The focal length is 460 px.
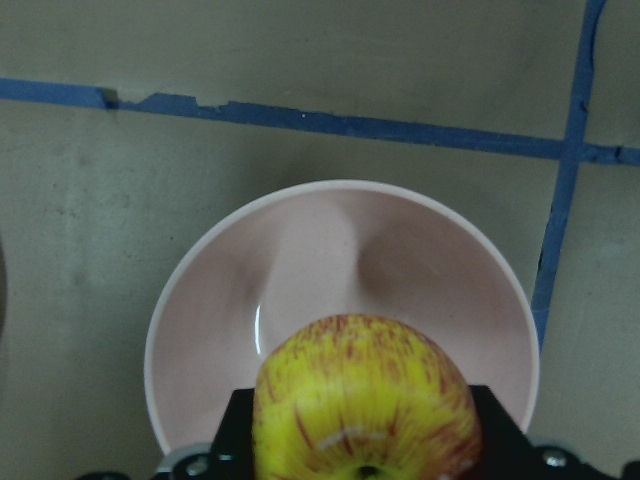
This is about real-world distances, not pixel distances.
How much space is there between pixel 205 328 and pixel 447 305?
11.7cm

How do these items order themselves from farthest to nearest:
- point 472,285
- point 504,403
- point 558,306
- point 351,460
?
1. point 558,306
2. point 472,285
3. point 504,403
4. point 351,460

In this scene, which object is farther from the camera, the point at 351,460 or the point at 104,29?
the point at 104,29

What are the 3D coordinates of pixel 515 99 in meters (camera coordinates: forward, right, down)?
(0.227, 0.094, -0.069)

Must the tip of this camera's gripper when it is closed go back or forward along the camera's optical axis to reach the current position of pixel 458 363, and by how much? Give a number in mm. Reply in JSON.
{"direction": "forward", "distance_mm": 64}

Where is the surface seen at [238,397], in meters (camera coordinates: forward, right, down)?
(0.144, -0.027, 0.049)

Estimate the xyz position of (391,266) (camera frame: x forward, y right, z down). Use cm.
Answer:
(23.4, 3.4, 1.4)

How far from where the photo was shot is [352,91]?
226mm

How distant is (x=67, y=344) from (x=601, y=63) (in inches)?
12.09

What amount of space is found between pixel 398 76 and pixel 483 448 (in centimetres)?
16.8

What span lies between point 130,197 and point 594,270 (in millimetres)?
242

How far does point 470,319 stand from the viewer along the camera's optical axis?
0.220 m

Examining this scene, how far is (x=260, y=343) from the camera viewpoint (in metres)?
0.242

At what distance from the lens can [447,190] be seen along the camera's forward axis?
23.4cm

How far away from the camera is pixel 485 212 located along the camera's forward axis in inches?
9.30

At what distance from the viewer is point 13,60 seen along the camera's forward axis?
0.222 metres

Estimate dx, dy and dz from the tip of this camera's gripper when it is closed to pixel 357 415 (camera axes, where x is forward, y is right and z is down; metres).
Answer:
(-0.039, -0.003, -0.012)

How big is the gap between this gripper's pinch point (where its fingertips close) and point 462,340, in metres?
0.084

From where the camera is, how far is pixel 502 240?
0.783 feet

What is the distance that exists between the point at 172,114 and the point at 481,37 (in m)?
0.154

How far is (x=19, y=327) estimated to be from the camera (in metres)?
0.243

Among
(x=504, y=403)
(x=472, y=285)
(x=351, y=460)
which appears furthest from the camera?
(x=472, y=285)

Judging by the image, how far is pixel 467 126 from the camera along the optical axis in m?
0.229

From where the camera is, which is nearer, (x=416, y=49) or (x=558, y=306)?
(x=416, y=49)

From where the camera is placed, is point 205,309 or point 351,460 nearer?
point 351,460

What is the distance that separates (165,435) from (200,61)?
168 mm

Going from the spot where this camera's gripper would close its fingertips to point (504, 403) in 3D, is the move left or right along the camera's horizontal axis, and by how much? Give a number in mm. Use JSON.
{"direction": "right", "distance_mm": 64}
